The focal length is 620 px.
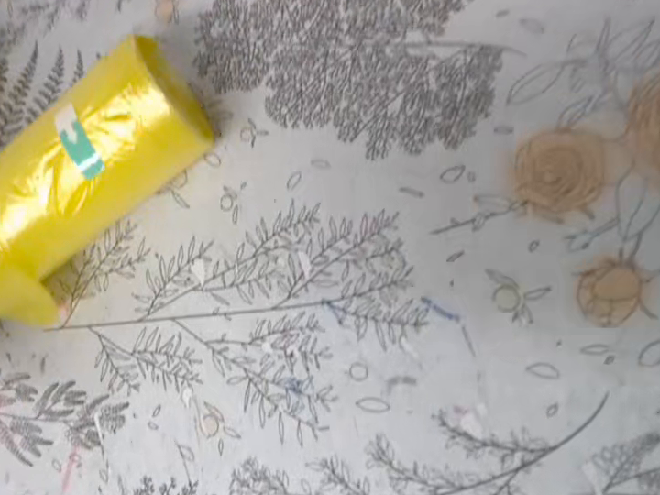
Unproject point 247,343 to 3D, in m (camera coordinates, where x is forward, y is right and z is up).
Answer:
(0.242, -0.034, -0.034)

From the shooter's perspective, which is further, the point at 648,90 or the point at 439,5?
the point at 439,5

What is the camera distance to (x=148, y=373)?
251 millimetres

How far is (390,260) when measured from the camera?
0.232 metres

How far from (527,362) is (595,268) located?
3.5cm

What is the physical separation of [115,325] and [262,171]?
9.0cm

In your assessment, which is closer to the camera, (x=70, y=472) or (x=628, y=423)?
(x=628, y=423)

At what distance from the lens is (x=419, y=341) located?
8.85 inches

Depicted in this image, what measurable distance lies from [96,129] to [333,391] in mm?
126

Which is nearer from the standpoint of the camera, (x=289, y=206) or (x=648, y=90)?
(x=648, y=90)

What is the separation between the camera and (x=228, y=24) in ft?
0.873

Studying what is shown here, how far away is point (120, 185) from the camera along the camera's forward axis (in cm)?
23.0

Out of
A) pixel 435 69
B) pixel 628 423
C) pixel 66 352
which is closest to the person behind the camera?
pixel 628 423

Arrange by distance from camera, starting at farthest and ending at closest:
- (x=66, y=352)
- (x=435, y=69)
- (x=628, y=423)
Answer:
(x=66, y=352), (x=435, y=69), (x=628, y=423)

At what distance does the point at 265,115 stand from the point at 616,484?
0.168 metres

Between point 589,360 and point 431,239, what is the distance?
5.9cm

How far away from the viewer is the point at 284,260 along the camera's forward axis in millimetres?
243

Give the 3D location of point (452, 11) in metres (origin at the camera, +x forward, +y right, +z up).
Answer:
(0.239, 0.044, 0.084)

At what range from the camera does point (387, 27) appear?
0.246m

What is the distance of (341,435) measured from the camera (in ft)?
0.745

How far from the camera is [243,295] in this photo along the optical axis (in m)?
0.245

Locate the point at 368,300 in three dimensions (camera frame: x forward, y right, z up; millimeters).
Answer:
(232, 12, -17)

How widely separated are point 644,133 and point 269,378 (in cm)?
14.8
